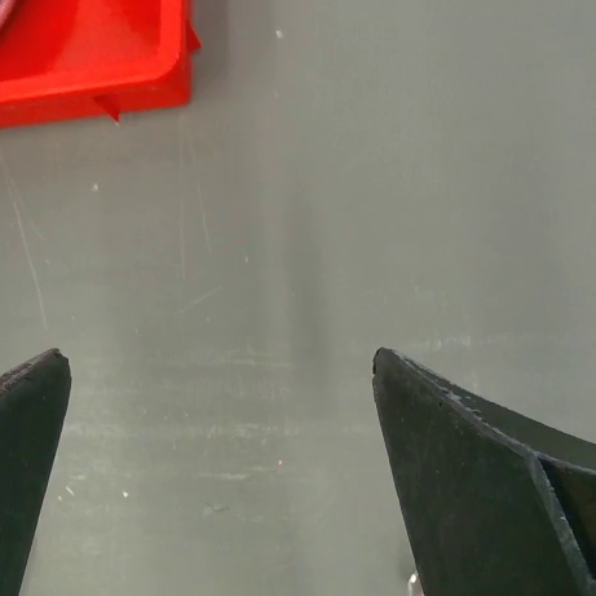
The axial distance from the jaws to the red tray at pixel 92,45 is 34.8 cm.
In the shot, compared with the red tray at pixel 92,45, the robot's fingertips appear lower.
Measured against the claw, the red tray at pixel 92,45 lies left.
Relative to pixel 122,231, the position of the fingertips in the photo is lower.
